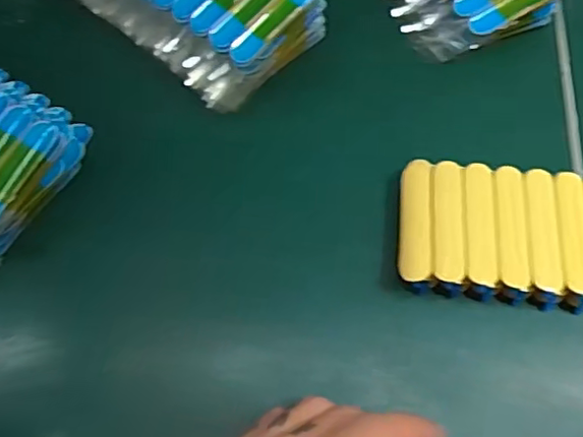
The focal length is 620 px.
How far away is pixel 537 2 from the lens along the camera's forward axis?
0.348 metres

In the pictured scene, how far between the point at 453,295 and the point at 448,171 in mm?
62

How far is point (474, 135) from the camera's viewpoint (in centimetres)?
34.2

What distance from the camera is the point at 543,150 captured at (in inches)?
13.28

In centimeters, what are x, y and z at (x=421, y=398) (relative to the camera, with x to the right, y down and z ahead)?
(6.1, 8.3, 29.1)

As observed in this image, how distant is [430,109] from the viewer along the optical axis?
352mm

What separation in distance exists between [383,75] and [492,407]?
0.625 feet

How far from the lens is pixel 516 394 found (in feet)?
0.955

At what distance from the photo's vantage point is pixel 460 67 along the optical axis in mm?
354

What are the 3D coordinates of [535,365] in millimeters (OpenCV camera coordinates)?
(116, 69, 295)

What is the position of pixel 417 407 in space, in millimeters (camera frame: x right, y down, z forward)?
(58, 86, 289)

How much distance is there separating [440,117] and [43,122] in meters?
0.212

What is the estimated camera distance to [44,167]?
0.306 meters

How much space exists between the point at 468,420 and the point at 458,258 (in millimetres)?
73

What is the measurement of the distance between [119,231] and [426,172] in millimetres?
223

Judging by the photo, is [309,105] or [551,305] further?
[309,105]

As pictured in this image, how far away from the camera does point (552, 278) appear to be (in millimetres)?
287

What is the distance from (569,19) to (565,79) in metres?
0.047

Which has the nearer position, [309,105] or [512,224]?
[512,224]

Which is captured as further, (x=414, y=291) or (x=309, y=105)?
(x=309, y=105)

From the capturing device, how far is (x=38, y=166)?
304mm
